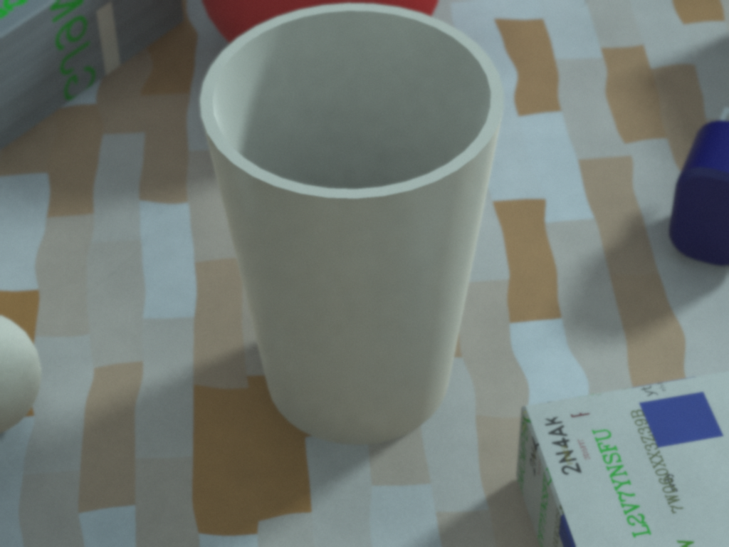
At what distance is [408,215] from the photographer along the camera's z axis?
0.395m

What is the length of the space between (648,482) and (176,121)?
0.696 feet

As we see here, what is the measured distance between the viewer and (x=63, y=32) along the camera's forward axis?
546mm

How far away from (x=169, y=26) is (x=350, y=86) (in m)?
0.156

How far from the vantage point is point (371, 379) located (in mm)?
441

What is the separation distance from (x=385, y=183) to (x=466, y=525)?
0.092 metres

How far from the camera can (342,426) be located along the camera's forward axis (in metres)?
0.458

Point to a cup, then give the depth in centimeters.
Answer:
[351, 254], 40.2 centimeters

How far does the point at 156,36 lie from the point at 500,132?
0.121 meters

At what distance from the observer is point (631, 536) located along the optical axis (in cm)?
40.7

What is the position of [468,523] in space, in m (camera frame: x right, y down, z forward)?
(0.026, 0.063, 0.446)

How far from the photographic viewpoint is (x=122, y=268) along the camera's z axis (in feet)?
1.678

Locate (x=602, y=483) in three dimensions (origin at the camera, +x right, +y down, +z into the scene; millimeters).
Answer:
(56, 50, 417)

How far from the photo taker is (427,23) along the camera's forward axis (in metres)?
0.430

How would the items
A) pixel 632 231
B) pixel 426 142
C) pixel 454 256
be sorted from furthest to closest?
pixel 632 231, pixel 426 142, pixel 454 256

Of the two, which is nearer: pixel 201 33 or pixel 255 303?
pixel 255 303

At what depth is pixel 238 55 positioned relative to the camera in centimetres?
42.5

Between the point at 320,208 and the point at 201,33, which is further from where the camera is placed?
the point at 201,33
